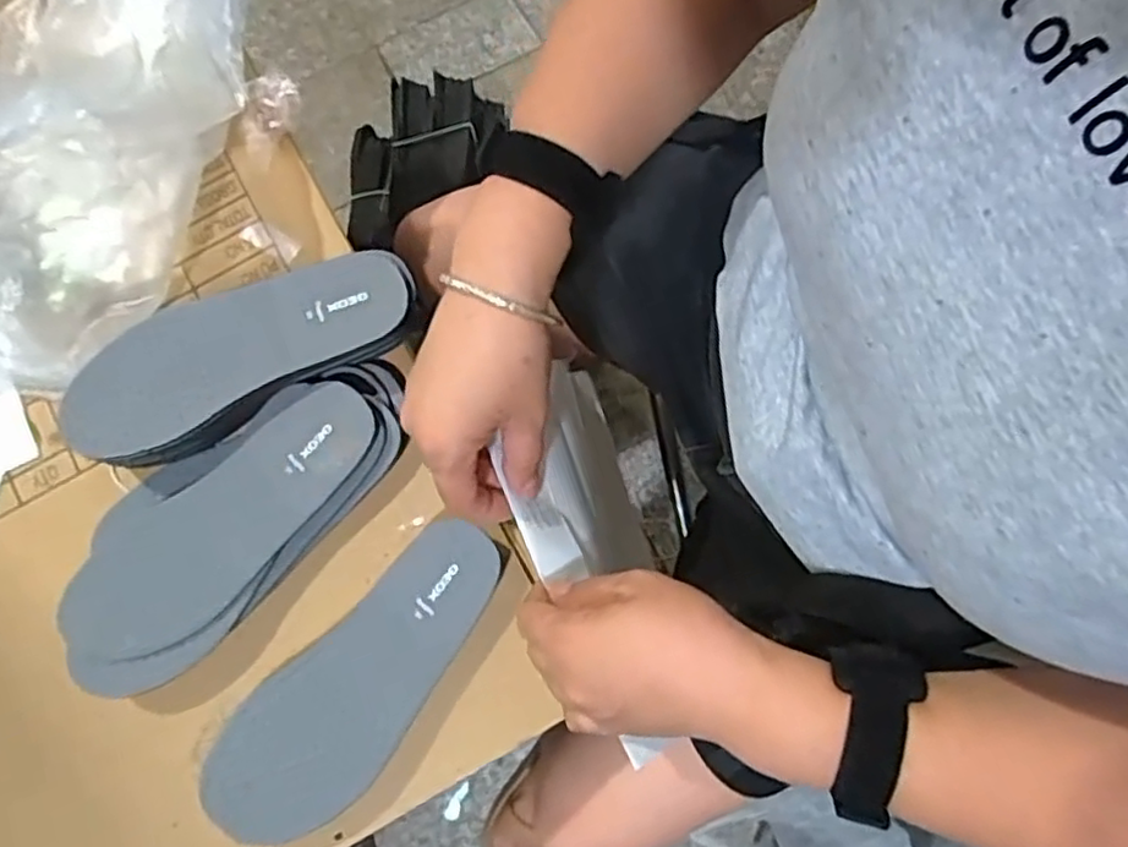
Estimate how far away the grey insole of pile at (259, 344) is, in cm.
42.7
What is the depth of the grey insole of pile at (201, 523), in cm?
42.6
